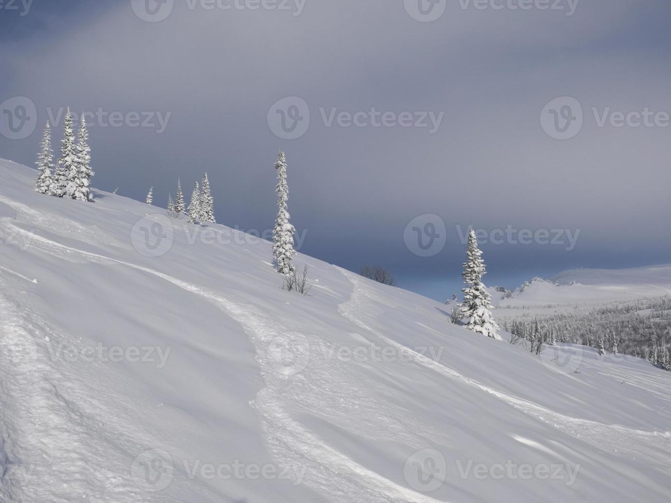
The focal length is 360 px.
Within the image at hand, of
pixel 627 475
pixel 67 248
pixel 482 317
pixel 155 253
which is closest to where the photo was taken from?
pixel 627 475

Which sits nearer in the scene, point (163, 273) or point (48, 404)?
point (48, 404)

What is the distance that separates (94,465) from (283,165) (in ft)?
75.3

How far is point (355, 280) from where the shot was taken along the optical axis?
87.0 feet

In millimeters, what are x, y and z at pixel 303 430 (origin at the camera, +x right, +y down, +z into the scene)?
(-383, 2132, 4289)

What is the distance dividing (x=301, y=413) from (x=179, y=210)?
55.1 metres

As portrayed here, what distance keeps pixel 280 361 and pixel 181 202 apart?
54.9 m

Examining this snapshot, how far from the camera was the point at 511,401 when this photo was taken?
8813mm

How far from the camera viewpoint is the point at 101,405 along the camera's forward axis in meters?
3.40

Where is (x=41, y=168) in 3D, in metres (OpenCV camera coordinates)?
(-23.77, -6.72, 28.54)

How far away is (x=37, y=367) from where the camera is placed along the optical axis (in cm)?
353

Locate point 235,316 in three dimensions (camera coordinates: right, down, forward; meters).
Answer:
(-2.17, 1.42, 7.77)

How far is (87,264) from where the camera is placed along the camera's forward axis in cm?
755

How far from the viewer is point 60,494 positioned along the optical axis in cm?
235

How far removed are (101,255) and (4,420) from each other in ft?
22.7

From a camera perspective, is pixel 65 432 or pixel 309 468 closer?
pixel 65 432

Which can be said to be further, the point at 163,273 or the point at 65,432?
the point at 163,273

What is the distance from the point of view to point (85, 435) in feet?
9.61

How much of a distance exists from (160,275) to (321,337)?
174 inches

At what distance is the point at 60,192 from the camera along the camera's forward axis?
28.7 meters

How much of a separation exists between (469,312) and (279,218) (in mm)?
16916

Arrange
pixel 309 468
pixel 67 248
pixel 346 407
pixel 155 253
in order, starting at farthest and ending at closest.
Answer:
pixel 155 253 > pixel 67 248 > pixel 346 407 > pixel 309 468

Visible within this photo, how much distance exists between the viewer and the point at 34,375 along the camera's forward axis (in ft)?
11.2
